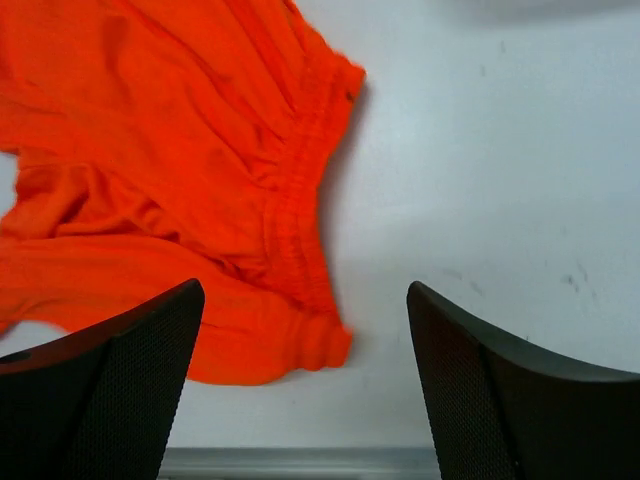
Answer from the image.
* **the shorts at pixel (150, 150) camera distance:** 347 millimeters
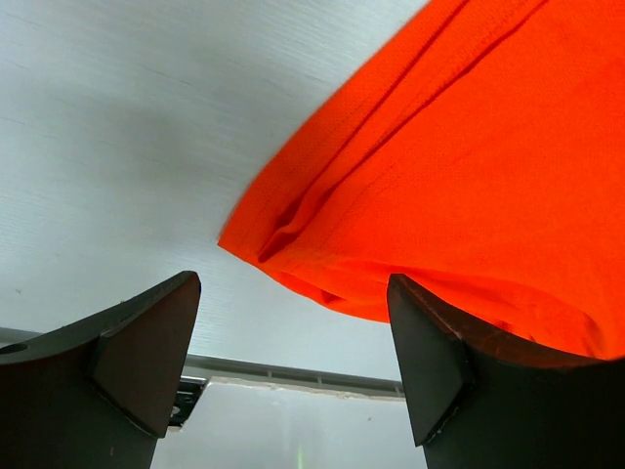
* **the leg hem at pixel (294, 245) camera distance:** 221 millimeters
